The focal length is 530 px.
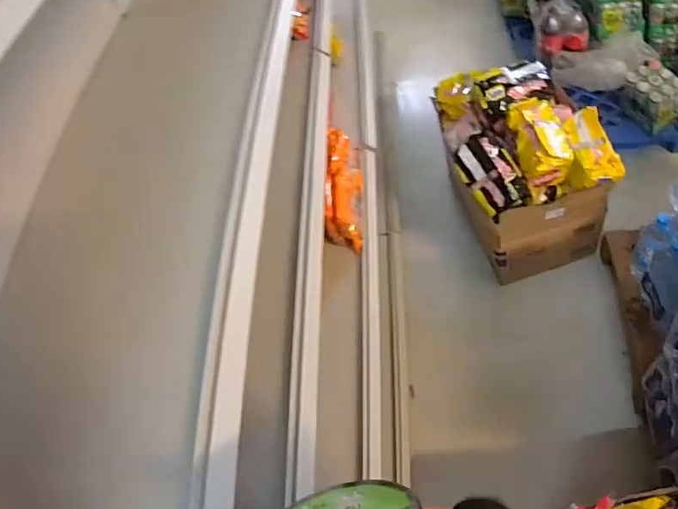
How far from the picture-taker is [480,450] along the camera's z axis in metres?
1.37

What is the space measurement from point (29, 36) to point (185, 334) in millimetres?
767

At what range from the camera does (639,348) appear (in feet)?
4.70

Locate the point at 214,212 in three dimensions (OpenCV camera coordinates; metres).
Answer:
(-0.148, -0.049, 0.613)

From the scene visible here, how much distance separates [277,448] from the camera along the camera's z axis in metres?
0.69

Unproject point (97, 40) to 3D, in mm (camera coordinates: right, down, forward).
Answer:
(-513, -452, 965)

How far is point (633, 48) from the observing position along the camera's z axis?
1549 mm

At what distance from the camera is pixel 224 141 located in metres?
0.68

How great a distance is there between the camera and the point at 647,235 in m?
1.32

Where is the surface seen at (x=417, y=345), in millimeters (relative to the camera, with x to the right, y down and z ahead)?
(242, 279, 1597)

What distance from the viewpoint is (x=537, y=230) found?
147.9cm

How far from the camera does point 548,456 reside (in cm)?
132.6

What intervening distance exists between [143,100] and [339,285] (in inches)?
24.90

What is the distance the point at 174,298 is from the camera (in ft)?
1.89
